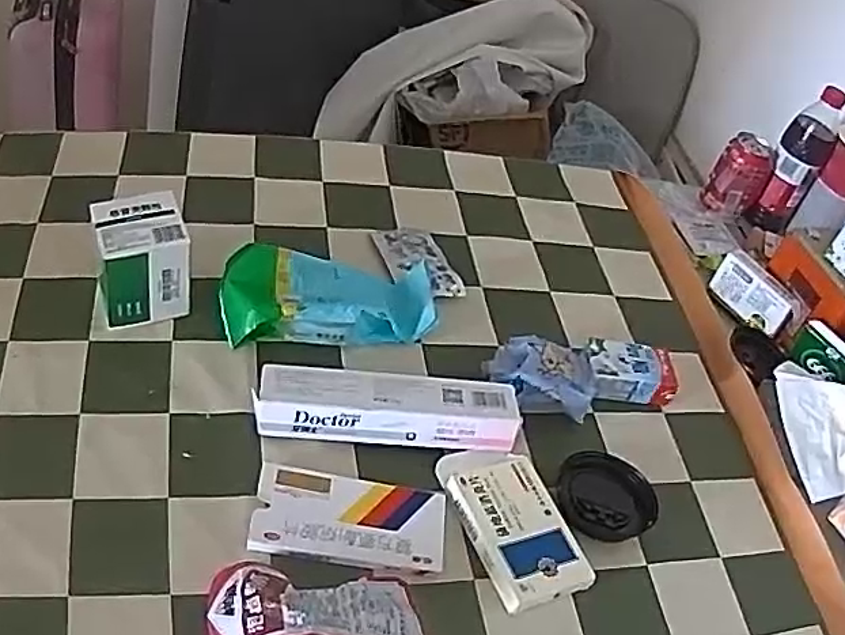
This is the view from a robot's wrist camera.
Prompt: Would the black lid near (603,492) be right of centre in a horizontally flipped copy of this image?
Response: No

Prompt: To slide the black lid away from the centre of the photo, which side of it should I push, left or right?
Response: Left

